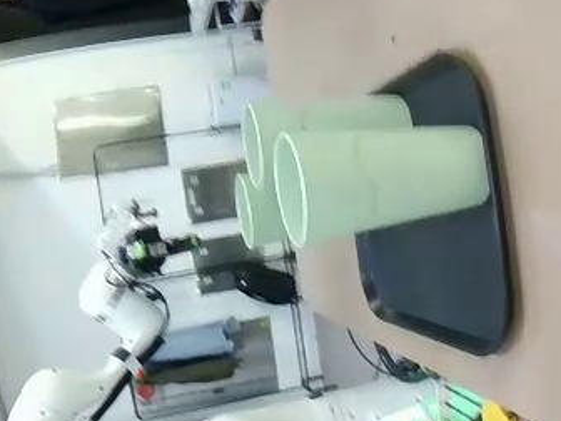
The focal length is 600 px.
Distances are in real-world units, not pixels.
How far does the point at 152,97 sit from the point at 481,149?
4.094 metres

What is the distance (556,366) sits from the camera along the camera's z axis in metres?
0.404

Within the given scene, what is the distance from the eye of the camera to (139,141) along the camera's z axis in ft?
14.069

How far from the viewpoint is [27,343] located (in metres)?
4.081

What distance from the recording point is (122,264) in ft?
3.615

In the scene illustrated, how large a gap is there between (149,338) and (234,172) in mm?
3279

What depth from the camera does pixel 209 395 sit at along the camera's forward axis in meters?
4.203

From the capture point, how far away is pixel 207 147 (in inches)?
171.62

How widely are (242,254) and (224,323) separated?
1.652 feet

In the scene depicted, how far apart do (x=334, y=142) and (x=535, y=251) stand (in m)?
0.167

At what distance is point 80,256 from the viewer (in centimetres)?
417.7

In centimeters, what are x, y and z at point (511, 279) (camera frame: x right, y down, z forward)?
(18.3, 5.1, 45.3)

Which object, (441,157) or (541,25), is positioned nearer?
(541,25)

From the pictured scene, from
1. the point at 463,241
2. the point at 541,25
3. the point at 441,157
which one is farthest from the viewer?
the point at 463,241

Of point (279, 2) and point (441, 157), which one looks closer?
point (441, 157)

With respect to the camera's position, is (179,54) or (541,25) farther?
(179,54)

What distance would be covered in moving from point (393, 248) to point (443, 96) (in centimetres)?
21.9

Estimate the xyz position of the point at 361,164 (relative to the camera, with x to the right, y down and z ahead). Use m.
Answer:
(0.057, -0.033, 0.427)

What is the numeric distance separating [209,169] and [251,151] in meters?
3.760

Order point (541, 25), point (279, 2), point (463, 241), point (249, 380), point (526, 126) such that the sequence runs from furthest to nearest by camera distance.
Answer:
point (249, 380), point (279, 2), point (463, 241), point (526, 126), point (541, 25)

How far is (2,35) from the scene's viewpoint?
4229mm

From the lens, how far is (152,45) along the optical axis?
437.2cm

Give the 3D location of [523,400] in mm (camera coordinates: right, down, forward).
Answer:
(199, 149, 449)
